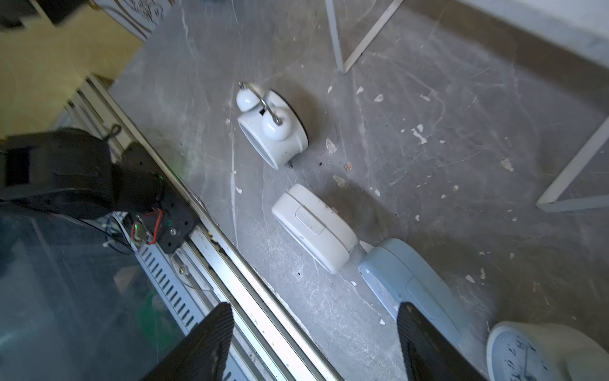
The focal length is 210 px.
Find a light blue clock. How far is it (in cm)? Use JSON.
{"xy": [411, 277], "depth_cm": 17.1}
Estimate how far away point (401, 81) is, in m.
0.296
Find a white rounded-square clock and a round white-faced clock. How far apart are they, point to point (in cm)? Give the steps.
White rounded-square clock: pixel (313, 227), depth ≈ 19.9 cm
Round white-faced clock: pixel (540, 349), depth ≈ 18.1 cm
Offset in the image plane ≈ 21.3 cm
Depth offset = 19.9 - 18.1 = 1.8 cm
Total distance = sqrt(offset in the image plane^2 + depth offset^2) = sqrt(21.3^2 + 1.8^2) = 21.4 cm
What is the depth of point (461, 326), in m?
0.163
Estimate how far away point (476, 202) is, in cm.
25.0
